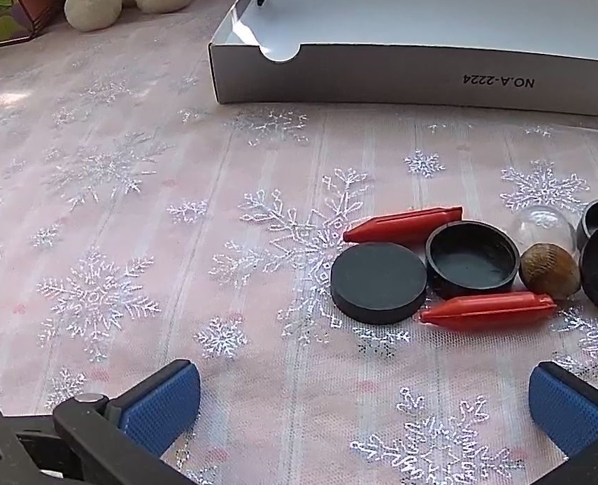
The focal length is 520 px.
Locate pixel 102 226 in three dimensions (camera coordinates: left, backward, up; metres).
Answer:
(0.085, -0.214, 0.007)

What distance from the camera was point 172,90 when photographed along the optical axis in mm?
291

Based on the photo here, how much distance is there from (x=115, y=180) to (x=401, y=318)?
0.148m

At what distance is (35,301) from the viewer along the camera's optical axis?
187 millimetres

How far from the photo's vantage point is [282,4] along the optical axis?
37.2cm

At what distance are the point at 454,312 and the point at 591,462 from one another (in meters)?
0.095

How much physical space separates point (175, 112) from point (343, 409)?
0.619ft

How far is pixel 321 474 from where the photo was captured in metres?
0.137

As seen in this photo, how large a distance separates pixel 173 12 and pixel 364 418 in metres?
0.361

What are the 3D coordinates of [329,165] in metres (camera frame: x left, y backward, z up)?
(-0.013, -0.230, 0.034)

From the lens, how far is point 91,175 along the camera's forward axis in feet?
0.789

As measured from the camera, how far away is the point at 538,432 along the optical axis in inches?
5.37

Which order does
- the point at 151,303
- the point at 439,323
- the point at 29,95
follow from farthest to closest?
the point at 29,95, the point at 151,303, the point at 439,323

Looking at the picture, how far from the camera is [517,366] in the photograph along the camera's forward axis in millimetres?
152

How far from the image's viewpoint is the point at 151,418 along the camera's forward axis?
0.382ft

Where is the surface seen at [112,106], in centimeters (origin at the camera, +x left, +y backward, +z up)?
(11.0, -28.5, 7.8)

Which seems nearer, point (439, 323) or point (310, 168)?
point (439, 323)

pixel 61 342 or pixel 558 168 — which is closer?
pixel 61 342

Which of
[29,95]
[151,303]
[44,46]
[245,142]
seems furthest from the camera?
[44,46]

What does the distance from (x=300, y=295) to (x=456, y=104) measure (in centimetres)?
14.1

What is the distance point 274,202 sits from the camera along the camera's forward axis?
216mm

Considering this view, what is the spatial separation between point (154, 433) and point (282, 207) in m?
0.116

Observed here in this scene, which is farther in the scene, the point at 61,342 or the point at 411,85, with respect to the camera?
the point at 411,85
